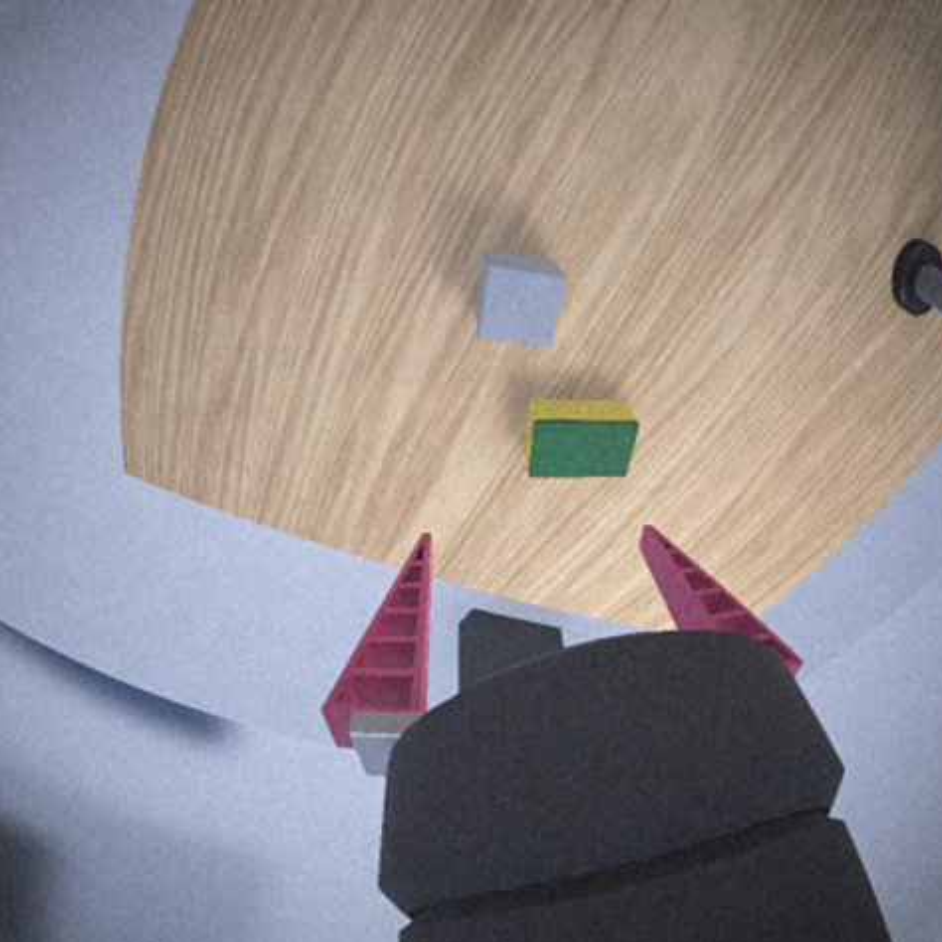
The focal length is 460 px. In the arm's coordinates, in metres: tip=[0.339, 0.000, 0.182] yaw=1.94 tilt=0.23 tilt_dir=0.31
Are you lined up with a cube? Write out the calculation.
Cube: at (519, 299)
Where the gripper would land: (493, 298)
Error right in the picture ≈ 0.019 m
Error up in the picture ≈ -0.001 m
Picture right, in the arm's axes = (cos(yaw), sin(yaw)) = (cos(1.94), sin(1.94)) = (-0.361, 0.933)
Picture up, in the arm's axes = (-sin(yaw), cos(yaw)) = (-0.933, -0.361)
Move = error right × picture right + error up × picture up = 0.019 × (-0.361, 0.933) + (-0.001) × (-0.933, -0.361) = (-0.006, 0.018) m
Target = tip + move = (0.339, 0.000) + (-0.006, 0.018) = (0.333, 0.018) m
Distance to move = √((-0.006)² + 0.018²) = 0.019 m
Lined up (within 0.02 m)? 0.019 < 0.02, so yes
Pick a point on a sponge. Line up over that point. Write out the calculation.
Sponge: at (579, 438)
Where the gripper would land: (493, 298)
Error right in the picture ≈ 0.083 m
Error up in the picture ≈ -0.134 m
Picture right, in the arm's axes = (cos(yaw), sin(yaw)) = (cos(1.94), sin(1.94)) = (-0.361, 0.933)
Picture up, in the arm's axes = (-sin(yaw), cos(yaw)) = (-0.933, -0.361)
Move = error right × picture right + error up × picture up = 0.083 × (-0.361, 0.933) + (-0.134) × (-0.933, -0.361) = (0.095, 0.126) m
Target = tip + move = (0.339, 0.000) + (0.095, 0.126) = (0.434, 0.126) m
Distance to move = √(0.095² + 0.126²) = 0.158 m
Lined up before the move (within 0.02 m)? 0.158 ≥ 0.02, so no
